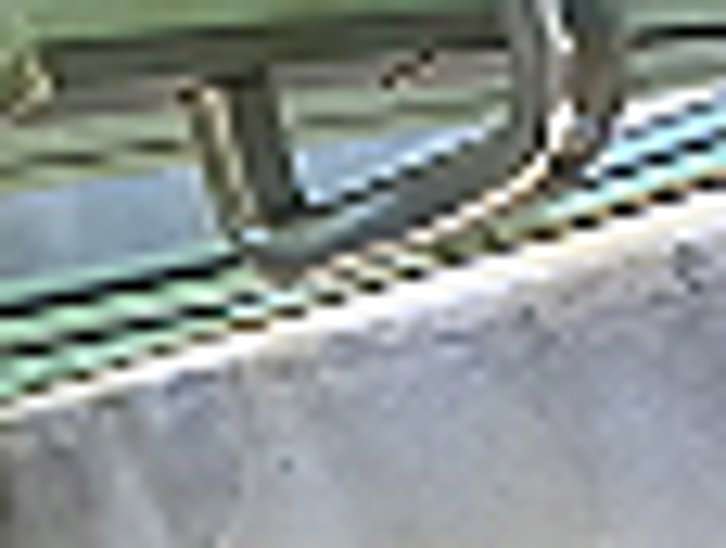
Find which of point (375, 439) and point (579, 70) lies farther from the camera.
point (375, 439)
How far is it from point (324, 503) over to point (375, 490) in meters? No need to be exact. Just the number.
0.2
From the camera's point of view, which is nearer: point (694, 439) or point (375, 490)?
point (694, 439)
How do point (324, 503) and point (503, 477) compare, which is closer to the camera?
point (503, 477)
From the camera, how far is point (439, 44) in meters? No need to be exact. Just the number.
0.4
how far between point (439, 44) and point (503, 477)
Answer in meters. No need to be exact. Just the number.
1.6
